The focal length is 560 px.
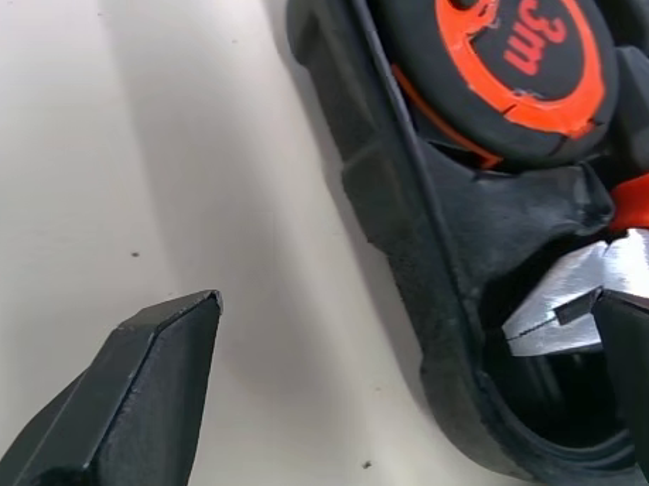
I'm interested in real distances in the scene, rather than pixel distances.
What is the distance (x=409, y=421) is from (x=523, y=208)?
0.167 ft

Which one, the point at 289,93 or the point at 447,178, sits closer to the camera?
the point at 447,178

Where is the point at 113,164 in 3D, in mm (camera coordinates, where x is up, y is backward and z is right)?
(15, -113, -41)

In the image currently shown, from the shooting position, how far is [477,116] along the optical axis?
0.111 meters

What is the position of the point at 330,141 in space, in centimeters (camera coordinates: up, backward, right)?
(2.3, -13.0, 0.1)

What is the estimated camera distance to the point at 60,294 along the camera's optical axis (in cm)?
10.3

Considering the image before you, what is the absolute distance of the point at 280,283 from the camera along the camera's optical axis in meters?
0.116

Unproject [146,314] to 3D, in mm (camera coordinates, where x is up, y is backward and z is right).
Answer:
(-11, -88, -27)

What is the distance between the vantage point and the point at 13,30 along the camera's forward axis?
0.379 ft

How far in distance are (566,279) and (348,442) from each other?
2.22 inches

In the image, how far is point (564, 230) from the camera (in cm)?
11.6

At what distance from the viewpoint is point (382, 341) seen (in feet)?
0.391

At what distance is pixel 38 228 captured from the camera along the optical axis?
0.346ft

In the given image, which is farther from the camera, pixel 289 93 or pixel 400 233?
pixel 289 93

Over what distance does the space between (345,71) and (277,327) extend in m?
0.052

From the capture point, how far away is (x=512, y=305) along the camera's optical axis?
0.378 ft

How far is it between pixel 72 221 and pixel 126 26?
1.77 inches

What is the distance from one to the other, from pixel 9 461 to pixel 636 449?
86mm

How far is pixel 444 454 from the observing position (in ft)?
0.383

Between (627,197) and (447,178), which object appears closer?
(447,178)

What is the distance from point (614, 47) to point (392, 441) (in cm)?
10.5
